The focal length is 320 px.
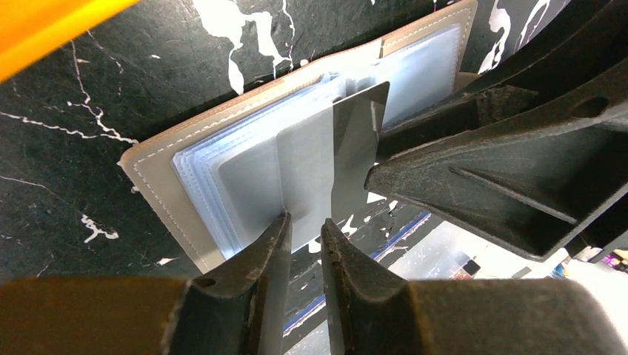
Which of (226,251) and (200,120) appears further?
(226,251)

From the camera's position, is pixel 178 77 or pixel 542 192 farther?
pixel 542 192

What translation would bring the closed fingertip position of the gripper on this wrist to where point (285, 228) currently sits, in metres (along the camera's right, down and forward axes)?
(-0.007, 0.002, -0.019)

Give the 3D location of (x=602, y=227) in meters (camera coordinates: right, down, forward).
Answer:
(0.121, 0.019, 0.130)

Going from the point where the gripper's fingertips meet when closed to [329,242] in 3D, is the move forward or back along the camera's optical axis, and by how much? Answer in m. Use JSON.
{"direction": "back", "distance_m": 0.042}

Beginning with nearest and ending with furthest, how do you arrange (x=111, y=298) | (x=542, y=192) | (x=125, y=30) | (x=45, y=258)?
1. (x=111, y=298)
2. (x=125, y=30)
3. (x=45, y=258)
4. (x=542, y=192)

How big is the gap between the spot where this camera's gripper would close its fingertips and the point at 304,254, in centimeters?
6.5

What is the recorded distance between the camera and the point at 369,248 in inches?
10.81

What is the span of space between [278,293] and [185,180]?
0.050 metres

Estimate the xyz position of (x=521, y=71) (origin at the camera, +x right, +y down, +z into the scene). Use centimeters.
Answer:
(8.9, -4.6, 13.2)

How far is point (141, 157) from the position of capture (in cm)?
9.8

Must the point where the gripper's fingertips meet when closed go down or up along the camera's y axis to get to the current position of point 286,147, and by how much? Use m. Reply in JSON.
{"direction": "up", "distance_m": 0.031}

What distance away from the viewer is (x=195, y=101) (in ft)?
0.327

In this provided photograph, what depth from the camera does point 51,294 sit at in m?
0.032

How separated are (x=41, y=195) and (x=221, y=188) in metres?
0.053

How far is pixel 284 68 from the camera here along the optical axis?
11.2cm

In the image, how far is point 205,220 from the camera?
12.6 centimetres

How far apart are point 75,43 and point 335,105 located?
84mm

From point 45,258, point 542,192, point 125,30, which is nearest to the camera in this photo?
point 125,30

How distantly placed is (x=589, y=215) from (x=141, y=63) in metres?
0.157

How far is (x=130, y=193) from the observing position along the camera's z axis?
10.6cm

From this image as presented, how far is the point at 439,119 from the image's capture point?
14.7cm

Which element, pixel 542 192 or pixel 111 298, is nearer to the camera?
pixel 111 298

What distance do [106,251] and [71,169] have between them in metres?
0.038

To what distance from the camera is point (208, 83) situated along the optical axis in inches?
3.88

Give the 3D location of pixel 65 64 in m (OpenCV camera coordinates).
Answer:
(-0.057, -0.027, 0.075)

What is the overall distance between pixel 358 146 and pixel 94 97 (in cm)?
10.5
